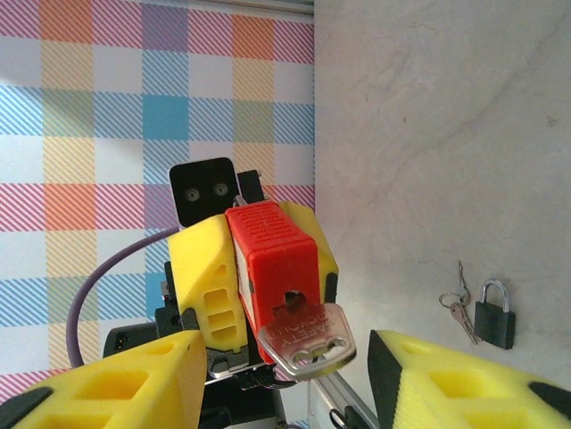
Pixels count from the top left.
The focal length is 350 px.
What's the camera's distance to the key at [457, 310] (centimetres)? about 32.4 cm
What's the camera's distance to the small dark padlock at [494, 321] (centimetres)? about 27.5 cm
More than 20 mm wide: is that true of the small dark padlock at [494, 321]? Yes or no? yes
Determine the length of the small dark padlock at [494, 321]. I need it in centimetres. about 5.2 cm
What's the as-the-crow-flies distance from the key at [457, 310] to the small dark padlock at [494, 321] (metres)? about 0.050 m
